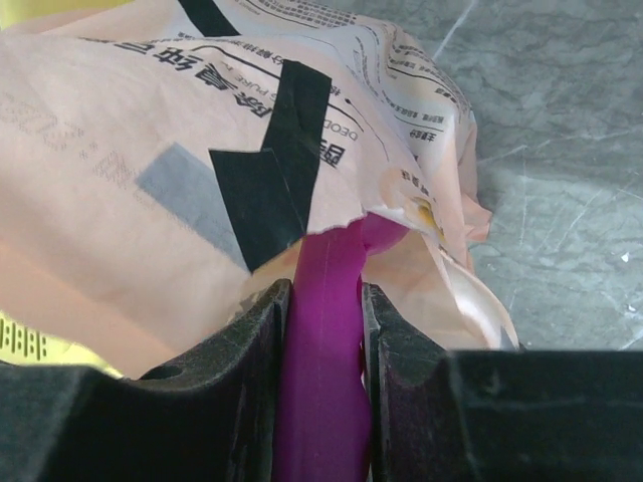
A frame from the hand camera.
1. The spot at 116,306 or the spot at 491,51, farther from camera?
spot at 491,51
2. How far away from the viewer does the spot at 449,173 sit (inches)? A rough figure will do.
7
3. Depth of the spot at 250,218 from the viewer (inches)? A rough figure will do.
4
4. what depth is the spot at 564,309 at
Use inches. A rough figure will do.
12
5. What is the distance between the camera and the spot at 624,295 (inches)? A rough figure will do.
11
6. Q: distance between the spot at 624,295 and the spot at 465,432 (inches)? A rough figure will do.
12
